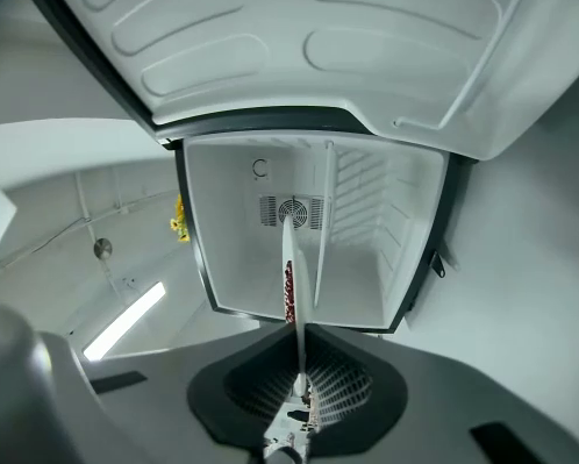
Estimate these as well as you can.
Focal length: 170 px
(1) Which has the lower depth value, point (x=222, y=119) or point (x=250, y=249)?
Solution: Point (x=222, y=119)
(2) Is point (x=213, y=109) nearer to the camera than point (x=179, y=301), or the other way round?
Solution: Point (x=213, y=109)
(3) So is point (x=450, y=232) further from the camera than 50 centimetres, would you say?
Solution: No
